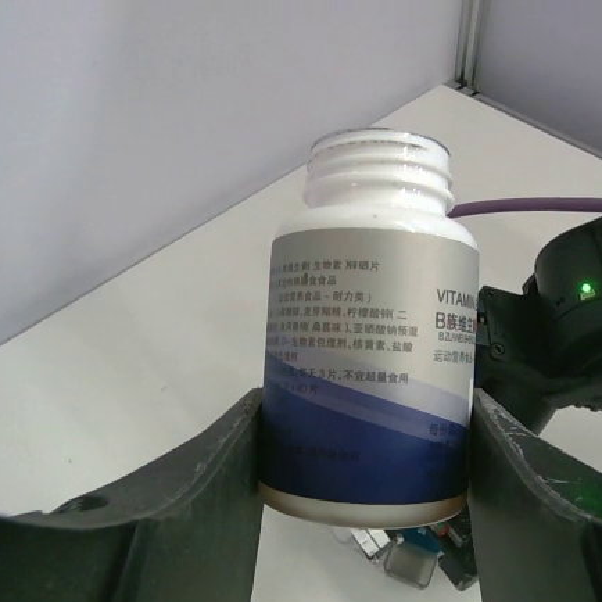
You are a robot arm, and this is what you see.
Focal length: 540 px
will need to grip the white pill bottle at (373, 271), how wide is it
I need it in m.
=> Approximately 0.047 m.
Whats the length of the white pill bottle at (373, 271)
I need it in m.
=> around 0.084 m
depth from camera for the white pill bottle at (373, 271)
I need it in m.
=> 0.109 m from the camera.
